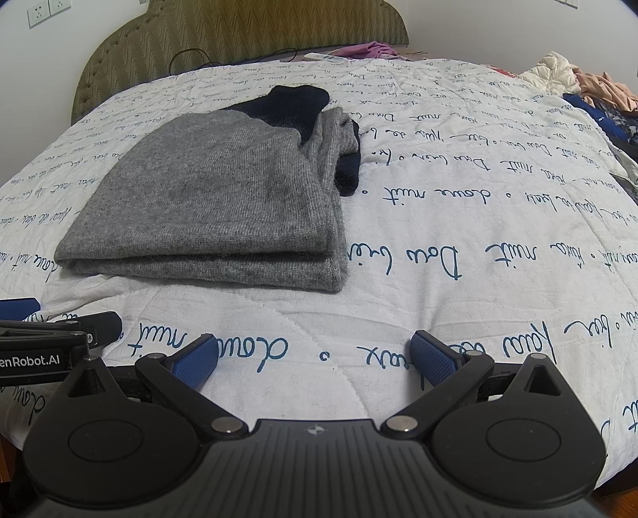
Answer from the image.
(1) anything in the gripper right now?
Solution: No, the jaws are open and not holding anything.
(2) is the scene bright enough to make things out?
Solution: Yes, evenly lit
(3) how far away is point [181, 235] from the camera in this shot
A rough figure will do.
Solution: 0.15 m
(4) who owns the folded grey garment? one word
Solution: Unknown
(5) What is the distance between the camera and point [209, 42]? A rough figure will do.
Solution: 0.90 m
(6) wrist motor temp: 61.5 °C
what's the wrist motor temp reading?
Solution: The wrist motor is reading 61.5 °C.
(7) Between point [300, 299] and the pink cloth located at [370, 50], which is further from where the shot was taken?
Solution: the pink cloth located at [370, 50]
